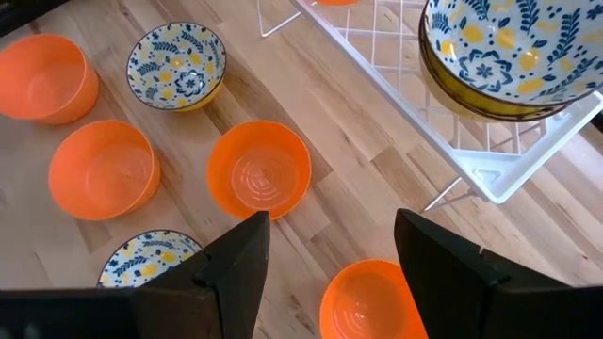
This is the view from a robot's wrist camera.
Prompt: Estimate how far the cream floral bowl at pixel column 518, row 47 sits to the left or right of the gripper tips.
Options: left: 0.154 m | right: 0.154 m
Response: right: 0.154 m

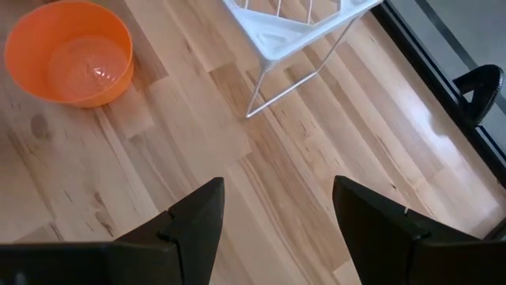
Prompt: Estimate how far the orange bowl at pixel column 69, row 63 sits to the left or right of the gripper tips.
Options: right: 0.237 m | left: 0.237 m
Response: left: 0.237 m

